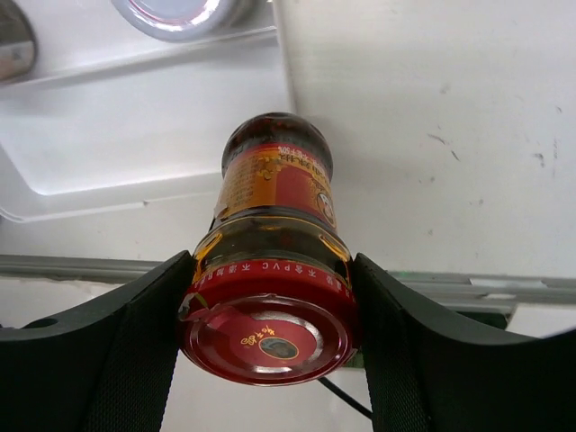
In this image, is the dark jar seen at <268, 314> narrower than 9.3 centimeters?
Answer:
yes
